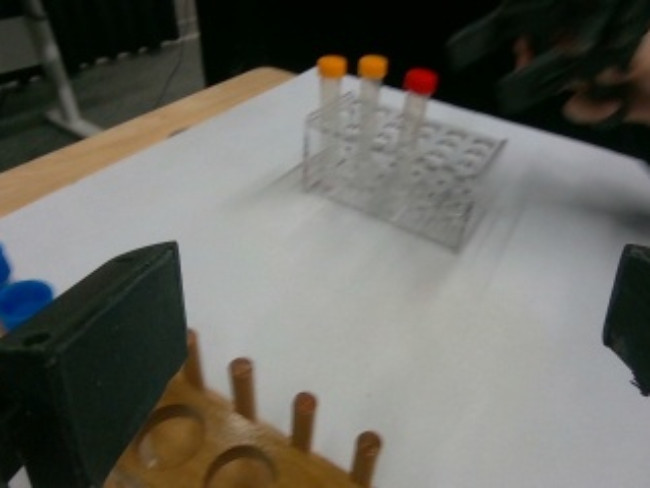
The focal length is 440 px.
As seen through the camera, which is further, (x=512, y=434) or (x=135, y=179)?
(x=135, y=179)

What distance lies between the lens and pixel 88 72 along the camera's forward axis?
219.2 cm

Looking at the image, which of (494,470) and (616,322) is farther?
(494,470)

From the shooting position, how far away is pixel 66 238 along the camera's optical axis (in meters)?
0.349

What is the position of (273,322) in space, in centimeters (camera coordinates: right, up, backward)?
(-3.4, -5.2, -29.6)

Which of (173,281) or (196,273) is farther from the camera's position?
(196,273)

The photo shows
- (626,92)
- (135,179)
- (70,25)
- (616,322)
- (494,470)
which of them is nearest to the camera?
(616,322)

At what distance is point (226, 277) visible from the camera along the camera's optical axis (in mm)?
326

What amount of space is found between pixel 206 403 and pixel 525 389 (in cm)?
19.9

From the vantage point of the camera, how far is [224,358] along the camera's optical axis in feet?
0.898

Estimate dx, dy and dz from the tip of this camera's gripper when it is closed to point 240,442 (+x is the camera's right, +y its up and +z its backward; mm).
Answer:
(-45, -58, -36)

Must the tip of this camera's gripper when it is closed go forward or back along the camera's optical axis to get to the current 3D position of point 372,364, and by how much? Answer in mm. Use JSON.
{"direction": "forward", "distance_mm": 161}

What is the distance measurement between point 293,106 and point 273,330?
0.352 meters

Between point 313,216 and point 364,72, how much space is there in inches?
4.95

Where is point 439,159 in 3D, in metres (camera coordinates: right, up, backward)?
(0.090, 0.066, -0.341)

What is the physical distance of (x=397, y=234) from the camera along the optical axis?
37.4 cm

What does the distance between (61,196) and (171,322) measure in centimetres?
36.7

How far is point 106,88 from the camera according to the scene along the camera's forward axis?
2.061 meters

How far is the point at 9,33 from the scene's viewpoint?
147.8 centimetres

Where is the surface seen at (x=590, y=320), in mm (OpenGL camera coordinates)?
(193, -56, -308)

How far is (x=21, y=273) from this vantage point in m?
0.320

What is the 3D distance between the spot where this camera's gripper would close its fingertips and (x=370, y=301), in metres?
0.205

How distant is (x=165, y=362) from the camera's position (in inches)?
3.25

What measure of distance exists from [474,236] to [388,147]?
0.109 meters

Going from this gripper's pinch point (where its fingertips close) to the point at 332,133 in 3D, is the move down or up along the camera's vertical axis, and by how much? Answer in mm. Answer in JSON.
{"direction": "up", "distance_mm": 99}

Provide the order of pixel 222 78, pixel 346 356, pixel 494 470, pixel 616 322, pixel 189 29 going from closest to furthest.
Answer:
pixel 616 322 < pixel 494 470 < pixel 346 356 < pixel 222 78 < pixel 189 29

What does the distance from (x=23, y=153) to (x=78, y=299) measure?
1873mm
